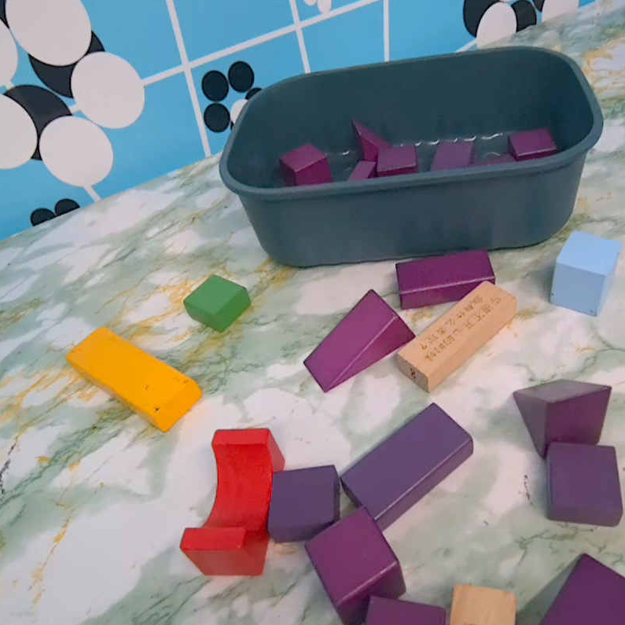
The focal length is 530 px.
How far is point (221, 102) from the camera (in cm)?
49.7
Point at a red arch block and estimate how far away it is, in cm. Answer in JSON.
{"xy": [226, 545], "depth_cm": 22.3}
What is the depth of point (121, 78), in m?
0.448
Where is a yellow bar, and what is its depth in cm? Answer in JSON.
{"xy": [157, 391], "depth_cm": 30.1}
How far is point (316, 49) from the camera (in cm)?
51.3
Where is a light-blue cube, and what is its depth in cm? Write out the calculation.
Pixel: (587, 257)
Opposite edges: (556, 264), (611, 280)
Size in the image = √((611 - 556)² + (280 - 264)²) = 57 px
Actual size ≈ 3.0 cm
Depth = focal length · actual size / size in the image = 530 · 3.0 / 57 = 27.9 cm
